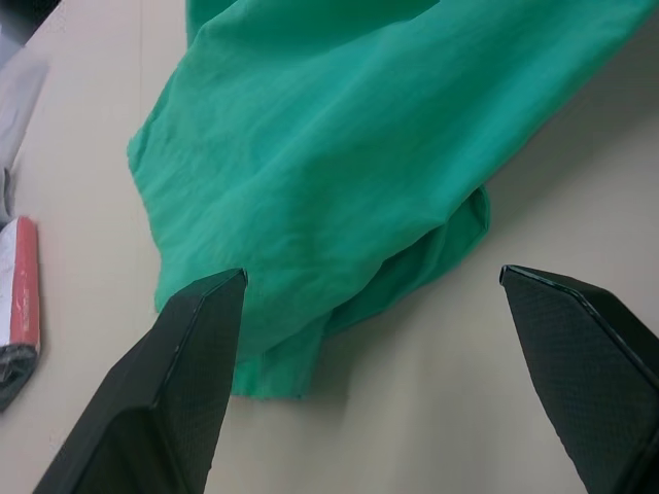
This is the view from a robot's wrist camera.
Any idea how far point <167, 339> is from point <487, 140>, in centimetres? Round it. The distance of point <167, 339> from point <487, 140> is about 11 cm.
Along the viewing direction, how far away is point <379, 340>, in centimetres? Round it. Along the camera's viewing axis, point <379, 340> is 16 cm out.
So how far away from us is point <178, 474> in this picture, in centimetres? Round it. Point <178, 474> has a depth from the camera of 6 cm.
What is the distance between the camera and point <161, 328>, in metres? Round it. Point <161, 328> has a depth from the camera of 0.07 m.
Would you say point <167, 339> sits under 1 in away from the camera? Nope
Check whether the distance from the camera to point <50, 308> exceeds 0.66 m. Nope
